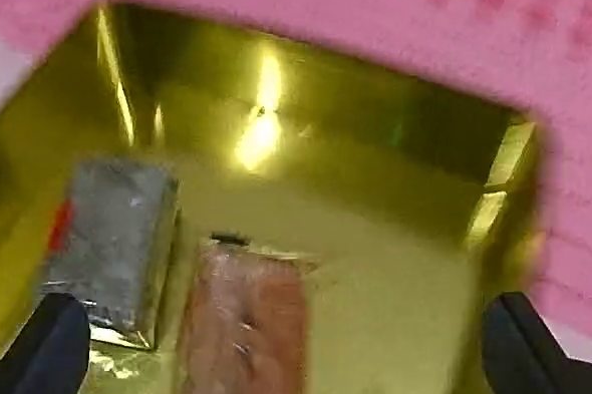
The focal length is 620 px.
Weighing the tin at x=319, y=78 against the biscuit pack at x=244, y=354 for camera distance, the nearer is the biscuit pack.
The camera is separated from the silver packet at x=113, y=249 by 18.3cm.
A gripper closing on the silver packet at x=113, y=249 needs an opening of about 3.6cm.
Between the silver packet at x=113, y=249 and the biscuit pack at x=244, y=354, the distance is 5.2cm.
